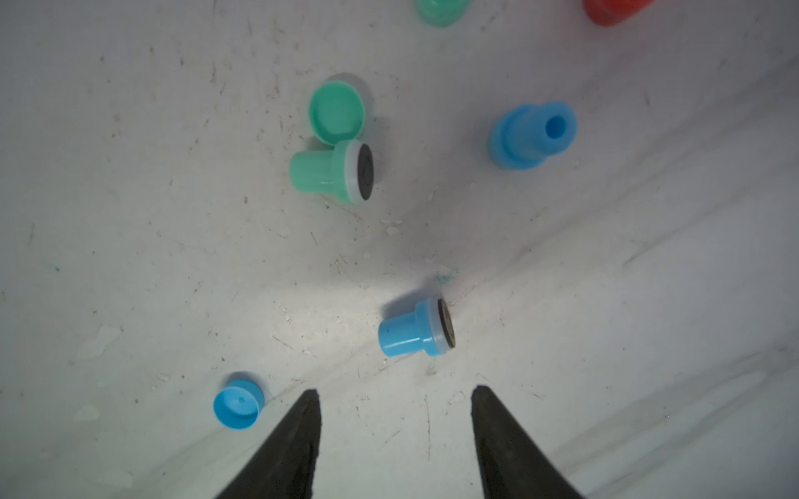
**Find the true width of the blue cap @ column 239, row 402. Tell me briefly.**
It measures about 1.0 inches.

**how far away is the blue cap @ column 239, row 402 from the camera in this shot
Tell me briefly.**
The blue cap @ column 239, row 402 sits about 6.5 inches away.

